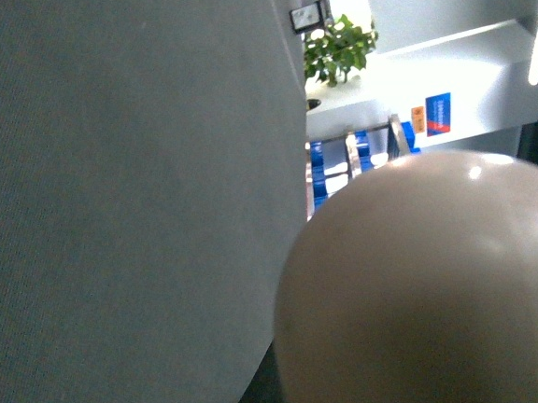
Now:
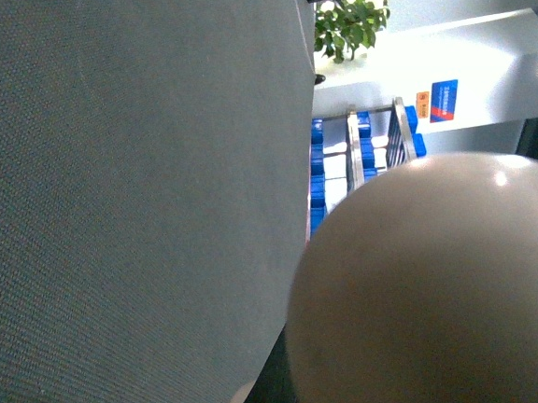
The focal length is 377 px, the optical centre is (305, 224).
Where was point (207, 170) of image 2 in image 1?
[203, 198]
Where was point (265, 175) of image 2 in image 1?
[261, 200]
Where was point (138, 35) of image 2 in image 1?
[133, 86]
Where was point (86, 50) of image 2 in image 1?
[88, 104]
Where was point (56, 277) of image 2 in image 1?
[70, 299]
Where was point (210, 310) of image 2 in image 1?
[213, 327]
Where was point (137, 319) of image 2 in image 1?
[144, 336]
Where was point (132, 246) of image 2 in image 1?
[136, 270]
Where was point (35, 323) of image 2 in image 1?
[54, 339]
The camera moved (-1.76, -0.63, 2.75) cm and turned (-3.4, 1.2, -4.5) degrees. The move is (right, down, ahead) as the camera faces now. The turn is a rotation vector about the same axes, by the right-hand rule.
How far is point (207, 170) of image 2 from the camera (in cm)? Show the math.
Same point in image 1: (203, 198)
Lens distortion: small
Without the rotation = (203, 198) rotated by (3.4, -1.2, 4.5) degrees = (197, 167)
Parallax in x = 197 - 207 = -10 px
Pixels from centre = 197 - 305 = -108 px
Depth = (focal length · move right - pixels from centre · move ahead) / parallax = (377 · (-1.76) - (-108) · 2.75) / (-10) = (-663.52 - (-297)) / (-10) = -366.52 / (-10) = 36.7 cm
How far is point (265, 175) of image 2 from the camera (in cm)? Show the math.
Same point in image 1: (261, 200)
Lens distortion: small
Without the rotation = (261, 200) rotated by (3.4, -1.2, 4.5) degrees = (256, 174)
Parallax in x = 256 - 265 = -9 px, too small to triangulate
Estimated depth ≈ 56.9 cm
